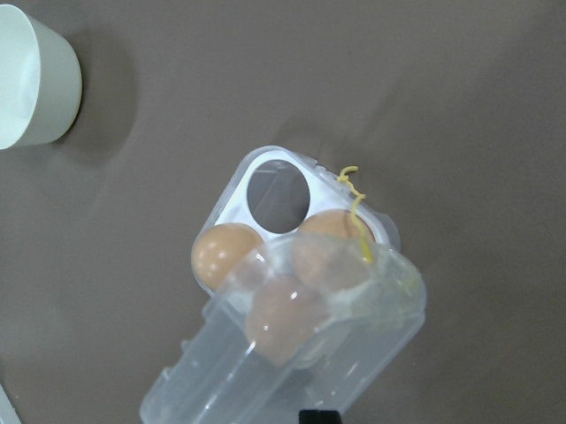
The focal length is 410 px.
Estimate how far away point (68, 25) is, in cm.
36.5
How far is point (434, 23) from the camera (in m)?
0.216
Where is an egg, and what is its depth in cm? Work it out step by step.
Position in the image: (225, 243)
Edges: (196, 274), (245, 225)
Size in the image = √((245 − 196)² + (274 − 225)²) = 69 px
Physical size ≈ 3.9 cm
Distance from the camera = focal length × physical size ÷ size in the image = 410 × 3.9 ÷ 69 = 23.2 cm
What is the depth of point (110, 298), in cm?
35.1
